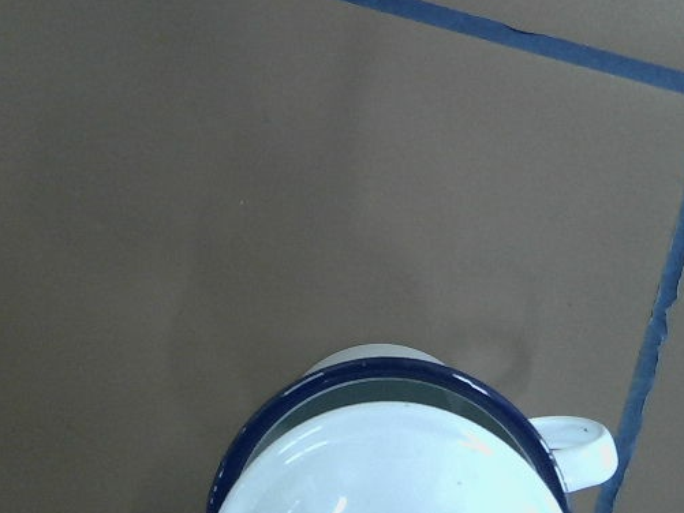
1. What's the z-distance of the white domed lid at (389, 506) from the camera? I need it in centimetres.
14.7 cm.
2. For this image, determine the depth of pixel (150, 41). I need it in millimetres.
296 mm.
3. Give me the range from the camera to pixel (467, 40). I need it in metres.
0.291 m.
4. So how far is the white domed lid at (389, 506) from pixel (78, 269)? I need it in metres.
0.204 m.
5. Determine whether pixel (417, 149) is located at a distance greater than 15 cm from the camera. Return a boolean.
True
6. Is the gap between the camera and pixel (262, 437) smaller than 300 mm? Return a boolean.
True
